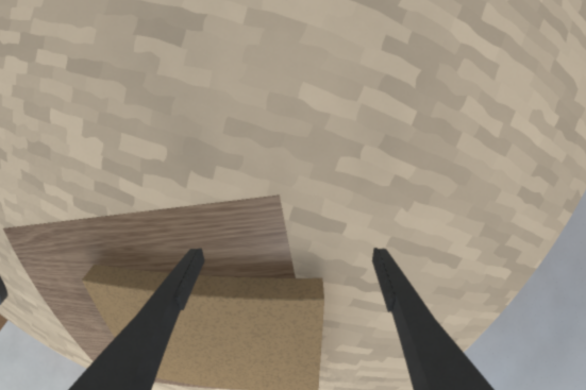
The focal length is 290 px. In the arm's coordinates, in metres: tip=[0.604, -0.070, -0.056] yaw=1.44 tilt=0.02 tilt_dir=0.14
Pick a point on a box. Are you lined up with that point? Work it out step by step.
Box: at (227, 327)
Going straight down, the gripper lands at: (289, 223)
Error right in the image ≈ -0.051 m
Error up in the image ≈ -0.081 m
Image right, in the arm's axes = (cos(yaw), sin(yaw)) = (cos(1.44), sin(1.44)) = (0.130, 0.991)
Image up, in the arm's axes = (-sin(yaw), cos(yaw)) = (-0.991, 0.130)
Move = error right × image right + error up × image up = -0.051 × (0.130, 0.991) + (-0.081) × (-0.991, 0.130) = (0.074, -0.061) m
Goal = tip + move = (0.604, -0.070) + (0.074, -0.061) = (0.678, -0.131) m
Length of the move = √(0.074² + (-0.061)²) = 0.096 m
Lined up (within 0.02 m)? 0.096 ≥ 0.02, so no
